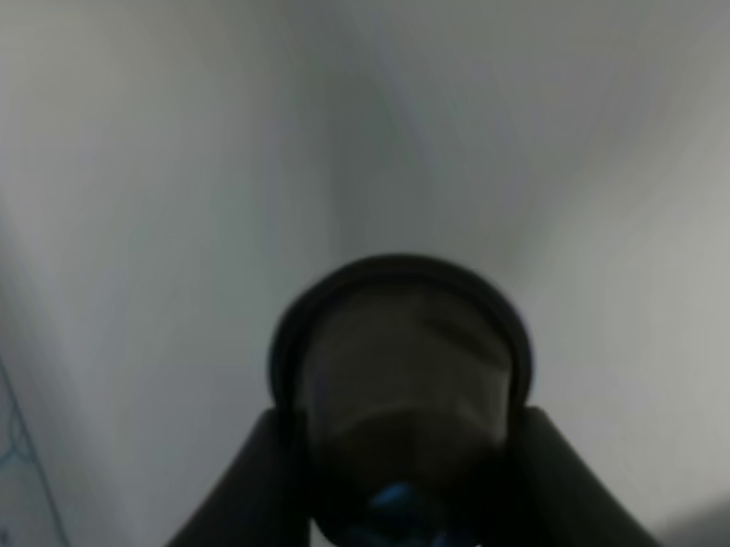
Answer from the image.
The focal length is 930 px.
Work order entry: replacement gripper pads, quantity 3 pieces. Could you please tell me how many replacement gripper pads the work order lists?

The work order lists 3 pieces.

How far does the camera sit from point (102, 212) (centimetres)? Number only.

15.8

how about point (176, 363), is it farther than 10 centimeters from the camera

Yes

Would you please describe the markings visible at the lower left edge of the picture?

There are thin bluish lines, some of them curved, on a pale surface.

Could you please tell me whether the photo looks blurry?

Yes, the photo looks blurry.

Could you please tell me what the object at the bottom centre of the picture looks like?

It looks like a dark, rounded object with a black rim, though it is too blurry to say exactly what it is.

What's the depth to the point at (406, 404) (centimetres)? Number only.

9.8

